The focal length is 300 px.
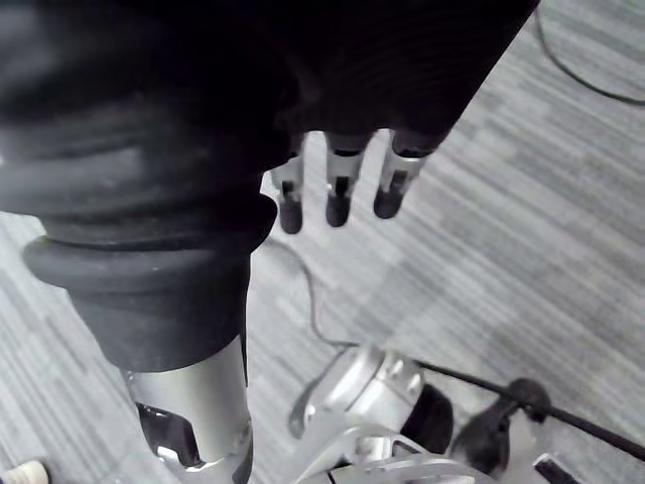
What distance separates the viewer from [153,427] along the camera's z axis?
8.0 centimetres

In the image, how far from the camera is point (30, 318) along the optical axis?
69.1cm

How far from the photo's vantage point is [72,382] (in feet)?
2.066

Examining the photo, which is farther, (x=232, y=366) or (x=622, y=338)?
(x=622, y=338)

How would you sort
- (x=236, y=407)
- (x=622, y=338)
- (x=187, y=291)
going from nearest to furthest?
(x=187, y=291)
(x=236, y=407)
(x=622, y=338)

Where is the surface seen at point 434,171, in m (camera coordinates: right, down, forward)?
(0.224, -0.152, 0.563)

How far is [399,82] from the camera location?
6.9 cm

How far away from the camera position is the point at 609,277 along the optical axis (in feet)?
1.575

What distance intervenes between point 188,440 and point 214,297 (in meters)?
0.045

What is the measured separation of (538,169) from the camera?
532mm

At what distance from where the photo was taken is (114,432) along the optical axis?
1.918ft

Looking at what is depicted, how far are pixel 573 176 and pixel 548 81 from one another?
0.638 ft

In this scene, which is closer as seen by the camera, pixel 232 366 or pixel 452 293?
pixel 232 366

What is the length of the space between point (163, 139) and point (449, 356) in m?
0.547

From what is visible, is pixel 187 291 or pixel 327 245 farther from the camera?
pixel 327 245

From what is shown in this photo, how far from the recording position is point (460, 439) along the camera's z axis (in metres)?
0.467

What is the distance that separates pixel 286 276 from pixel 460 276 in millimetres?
306

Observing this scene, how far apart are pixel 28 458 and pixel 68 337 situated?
10.05 inches

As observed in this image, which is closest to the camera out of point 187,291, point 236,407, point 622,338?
point 187,291

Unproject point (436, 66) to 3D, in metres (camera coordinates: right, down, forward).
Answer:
(0.027, -0.042, 0.067)

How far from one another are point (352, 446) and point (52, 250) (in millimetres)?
276

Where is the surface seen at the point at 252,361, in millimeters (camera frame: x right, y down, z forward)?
(-111, 195, 550)

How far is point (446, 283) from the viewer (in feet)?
1.706
